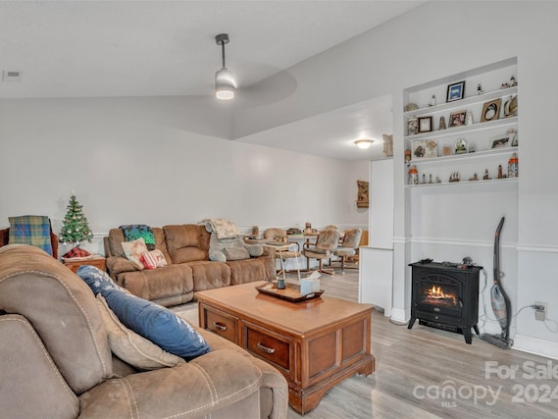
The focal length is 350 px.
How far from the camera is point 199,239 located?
5240 mm

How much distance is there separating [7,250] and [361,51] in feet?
12.6

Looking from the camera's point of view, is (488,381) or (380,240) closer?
(488,381)

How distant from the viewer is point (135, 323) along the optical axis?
1331 mm

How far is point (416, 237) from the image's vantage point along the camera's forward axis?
3790mm

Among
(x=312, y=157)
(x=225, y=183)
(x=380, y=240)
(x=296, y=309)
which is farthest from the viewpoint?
(x=312, y=157)

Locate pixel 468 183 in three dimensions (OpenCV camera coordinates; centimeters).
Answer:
(178, -25, 331)

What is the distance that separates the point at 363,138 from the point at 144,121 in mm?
3572

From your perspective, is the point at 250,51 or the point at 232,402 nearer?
the point at 232,402

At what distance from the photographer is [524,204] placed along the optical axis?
292cm

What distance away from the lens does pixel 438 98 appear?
355 cm

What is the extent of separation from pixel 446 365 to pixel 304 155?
5259 millimetres

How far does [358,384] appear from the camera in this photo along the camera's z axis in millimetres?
2327

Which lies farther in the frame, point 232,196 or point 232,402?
point 232,196

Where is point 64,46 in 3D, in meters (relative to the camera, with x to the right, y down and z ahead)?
(-1.98, -1.50, 3.16)

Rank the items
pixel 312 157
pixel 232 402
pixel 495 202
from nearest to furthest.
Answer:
pixel 232 402
pixel 495 202
pixel 312 157

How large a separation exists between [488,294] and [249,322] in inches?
94.2

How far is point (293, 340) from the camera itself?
6.53 ft

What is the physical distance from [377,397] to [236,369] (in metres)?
1.30

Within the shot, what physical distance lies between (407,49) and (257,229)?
379 centimetres

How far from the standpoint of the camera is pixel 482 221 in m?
3.39

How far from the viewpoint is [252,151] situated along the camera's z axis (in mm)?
6410

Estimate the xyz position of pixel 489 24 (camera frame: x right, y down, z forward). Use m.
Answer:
(1.85, -1.62, 3.08)
